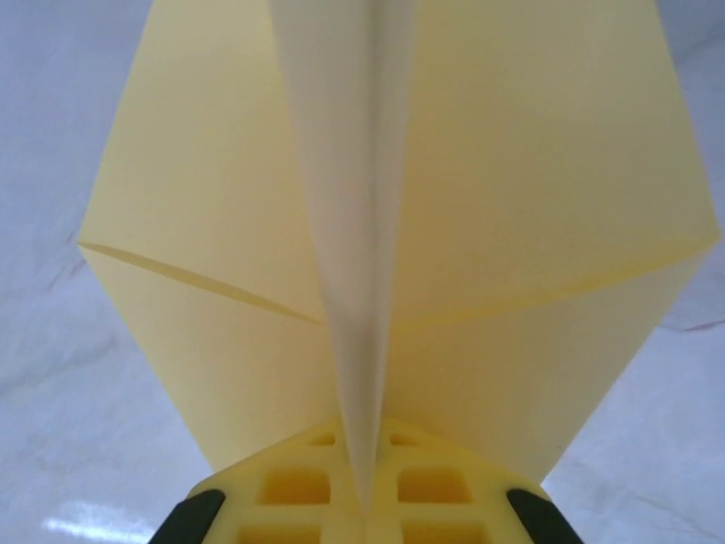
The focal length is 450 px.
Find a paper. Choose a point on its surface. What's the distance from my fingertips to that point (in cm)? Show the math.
Where the fingertips would meet: pixel (364, 441), depth ≈ 9.3 cm
Paper: pixel (446, 193), depth ≈ 12.5 cm
Ahead = object depth - fingertip depth = 12.5 - 9.3 = 3.2 cm
Right of the fingertips ≈ 2.4 cm
Down from the fingertips ≈ -5.8 cm
Total distance = √(ahead² + right² + down²) = √(3.2² + 2.4² + (-5.8)²) = 7.0 cm
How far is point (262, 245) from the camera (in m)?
0.133
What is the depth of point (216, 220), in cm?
13.4
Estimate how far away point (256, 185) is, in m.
0.132
